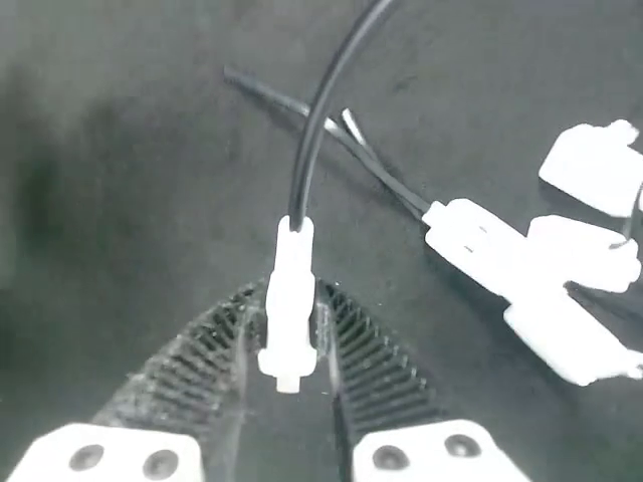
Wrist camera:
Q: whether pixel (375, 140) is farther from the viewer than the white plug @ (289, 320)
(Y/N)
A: Y
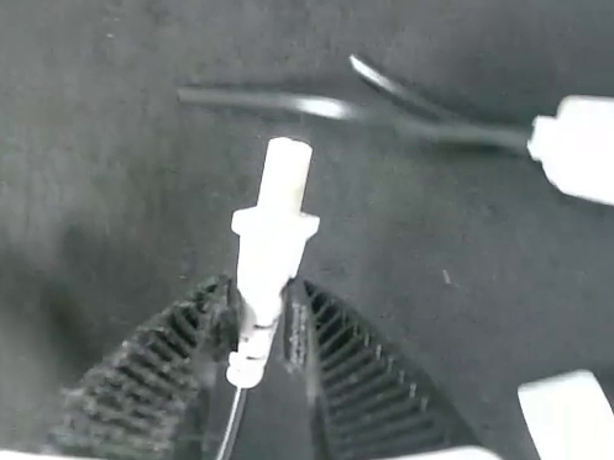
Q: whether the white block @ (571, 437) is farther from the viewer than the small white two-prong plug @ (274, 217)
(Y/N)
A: Y
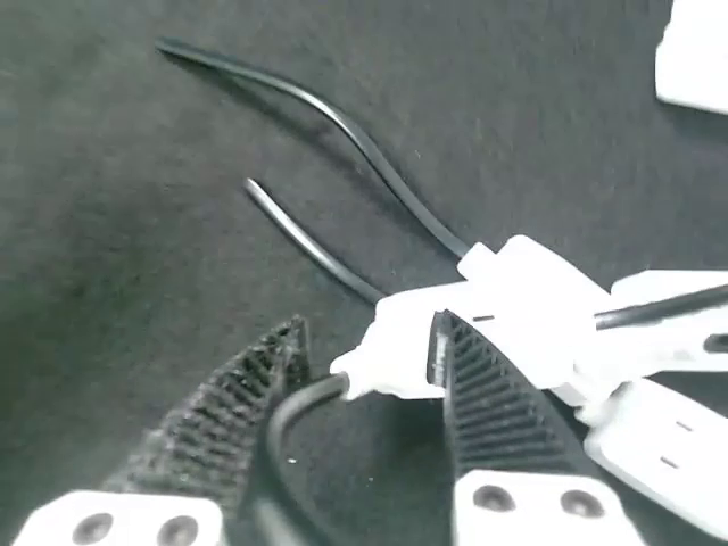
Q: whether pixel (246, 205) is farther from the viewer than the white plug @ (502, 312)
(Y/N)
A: Y
